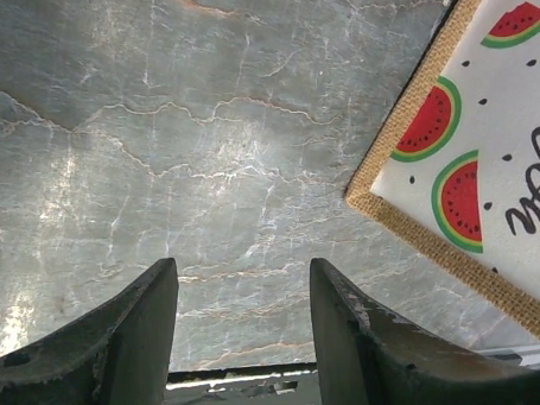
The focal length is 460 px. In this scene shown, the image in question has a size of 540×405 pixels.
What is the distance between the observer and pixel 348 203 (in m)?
0.262

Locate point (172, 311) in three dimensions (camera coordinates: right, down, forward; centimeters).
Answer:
(-2.9, 3.2, 13.5)

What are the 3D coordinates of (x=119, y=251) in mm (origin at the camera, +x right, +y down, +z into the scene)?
(-65, 21, 198)

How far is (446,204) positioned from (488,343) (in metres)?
0.390

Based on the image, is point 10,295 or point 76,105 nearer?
point 76,105

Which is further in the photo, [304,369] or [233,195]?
[304,369]

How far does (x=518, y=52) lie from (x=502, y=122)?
0.033 metres

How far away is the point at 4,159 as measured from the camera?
0.153 metres

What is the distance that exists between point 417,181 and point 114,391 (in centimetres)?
20.1

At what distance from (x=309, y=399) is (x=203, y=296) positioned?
0.176m

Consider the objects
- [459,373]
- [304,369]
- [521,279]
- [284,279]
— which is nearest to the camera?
[459,373]

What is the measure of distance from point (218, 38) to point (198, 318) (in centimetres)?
14.5

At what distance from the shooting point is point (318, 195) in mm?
251

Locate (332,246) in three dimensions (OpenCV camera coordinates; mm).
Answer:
(37, 26, 281)

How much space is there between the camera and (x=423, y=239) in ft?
0.777

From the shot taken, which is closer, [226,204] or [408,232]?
[226,204]

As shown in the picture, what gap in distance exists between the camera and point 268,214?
0.237 m

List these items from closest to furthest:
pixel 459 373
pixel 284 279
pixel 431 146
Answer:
pixel 459 373 < pixel 431 146 < pixel 284 279

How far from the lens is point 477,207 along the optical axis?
0.710ft

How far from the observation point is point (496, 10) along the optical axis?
22.8 centimetres

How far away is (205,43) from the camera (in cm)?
17.3

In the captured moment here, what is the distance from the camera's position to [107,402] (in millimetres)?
71

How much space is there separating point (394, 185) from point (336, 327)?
0.538 feet
